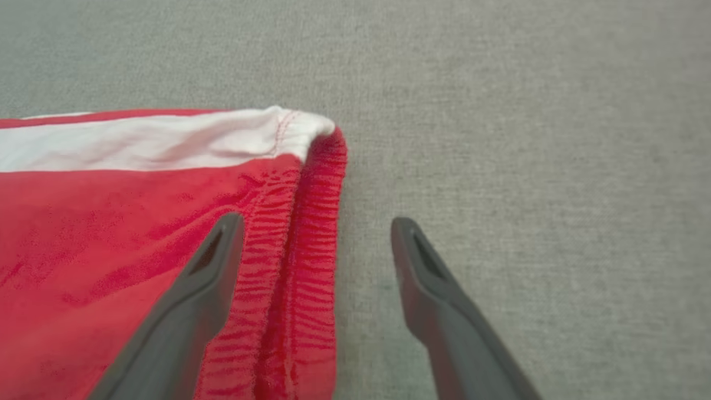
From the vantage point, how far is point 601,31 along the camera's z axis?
193 mm

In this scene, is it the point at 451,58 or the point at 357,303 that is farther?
the point at 451,58

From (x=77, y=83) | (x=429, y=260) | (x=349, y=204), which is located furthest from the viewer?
(x=77, y=83)

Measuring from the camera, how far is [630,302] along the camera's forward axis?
0.425ft

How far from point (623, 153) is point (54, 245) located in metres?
0.236

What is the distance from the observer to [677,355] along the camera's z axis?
12.2cm

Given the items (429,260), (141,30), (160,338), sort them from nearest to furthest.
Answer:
(160,338)
(429,260)
(141,30)

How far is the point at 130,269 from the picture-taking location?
141 millimetres

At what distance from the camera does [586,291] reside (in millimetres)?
132

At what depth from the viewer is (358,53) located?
19.9cm

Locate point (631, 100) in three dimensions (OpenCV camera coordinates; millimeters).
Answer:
(117, -42, 169)

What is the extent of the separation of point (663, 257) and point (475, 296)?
65 millimetres

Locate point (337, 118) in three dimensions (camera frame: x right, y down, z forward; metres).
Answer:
(-0.009, -0.038, 0.177)

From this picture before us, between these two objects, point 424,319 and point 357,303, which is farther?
point 357,303

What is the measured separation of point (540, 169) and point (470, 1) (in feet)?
0.376

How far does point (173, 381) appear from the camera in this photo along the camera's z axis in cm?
6.1

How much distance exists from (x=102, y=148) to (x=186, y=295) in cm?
12.7

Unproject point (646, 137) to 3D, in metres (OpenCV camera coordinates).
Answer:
(0.116, -0.025, 0.159)

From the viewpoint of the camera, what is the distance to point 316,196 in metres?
0.147

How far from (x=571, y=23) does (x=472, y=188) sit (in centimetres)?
11.4

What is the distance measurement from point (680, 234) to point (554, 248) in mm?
44

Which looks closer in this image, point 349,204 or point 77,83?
point 349,204

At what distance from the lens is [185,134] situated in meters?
0.156
